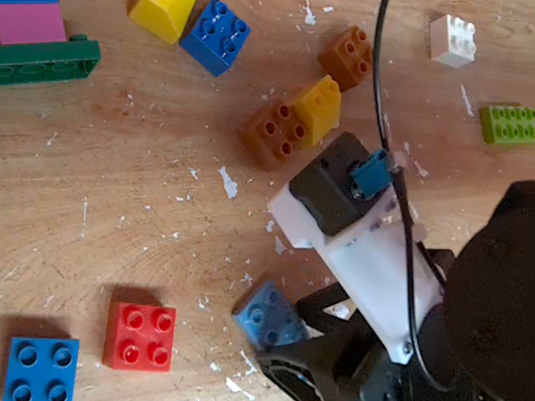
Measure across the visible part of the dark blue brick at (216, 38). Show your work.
Actual size: about 3.6 cm
Endpoints: (200, 61), (235, 14)
Apparent size = sqrt((235 - 200)^2 + (61 - 14)^2) = 59 px
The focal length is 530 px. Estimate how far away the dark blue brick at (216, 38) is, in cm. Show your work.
Depth = focal length * actual size / apparent size = 530 * 3.6 / 59 = 32.3 cm
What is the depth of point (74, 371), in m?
0.257
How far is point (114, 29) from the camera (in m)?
0.316
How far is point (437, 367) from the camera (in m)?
0.223
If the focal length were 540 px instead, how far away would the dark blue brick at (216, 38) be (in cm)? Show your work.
Depth = focal length * actual size / apparent size = 540 * 3.6 / 59 = 32.9 cm
